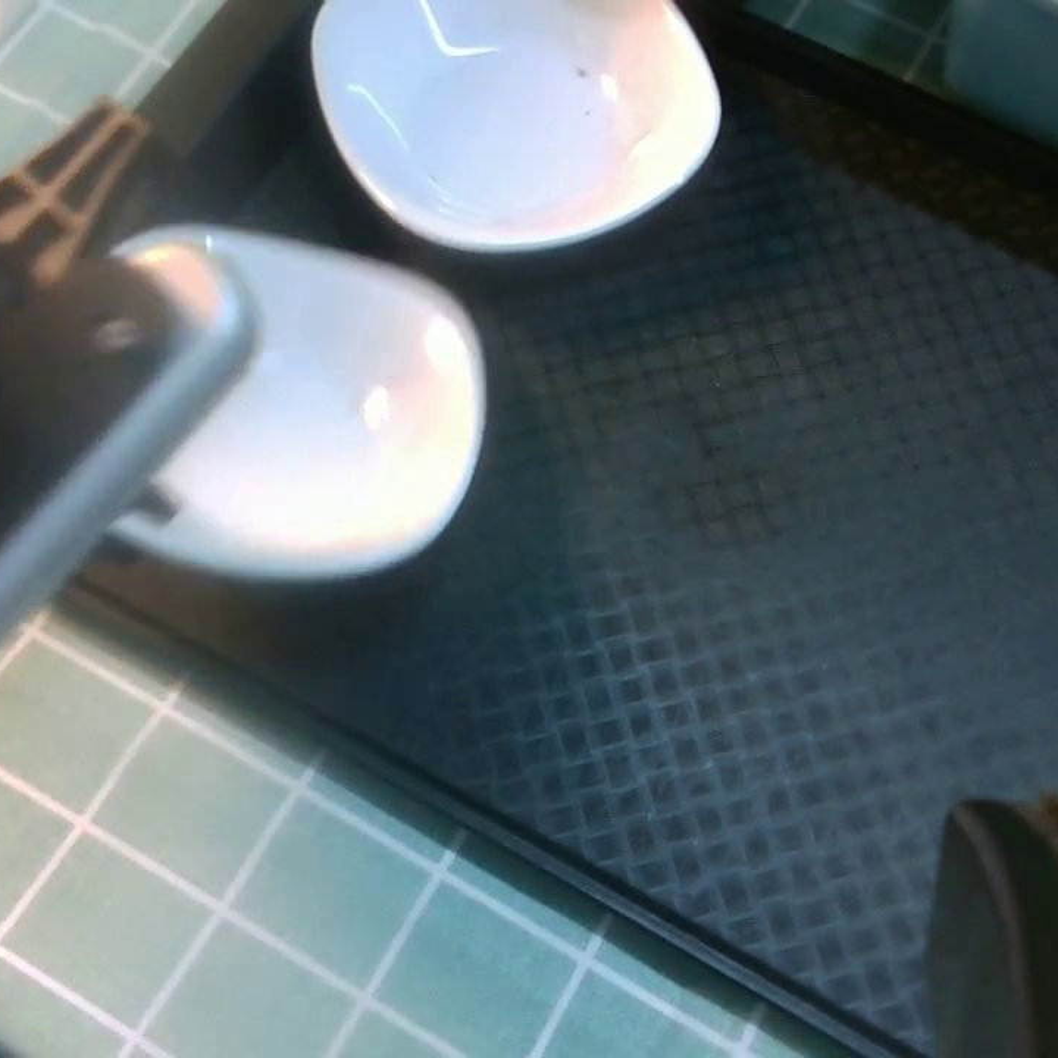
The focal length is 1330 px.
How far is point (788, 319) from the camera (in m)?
0.451
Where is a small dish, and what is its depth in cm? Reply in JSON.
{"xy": [525, 112], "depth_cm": 46.7}
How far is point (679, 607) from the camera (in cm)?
41.1
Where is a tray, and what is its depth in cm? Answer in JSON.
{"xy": [916, 541], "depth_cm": 42.3}
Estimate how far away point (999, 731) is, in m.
0.400
